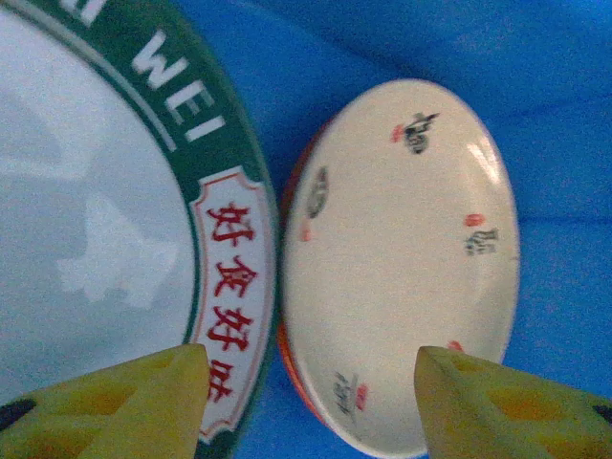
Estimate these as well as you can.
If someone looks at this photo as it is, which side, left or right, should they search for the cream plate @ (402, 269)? right
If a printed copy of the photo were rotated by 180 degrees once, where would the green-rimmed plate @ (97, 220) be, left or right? right
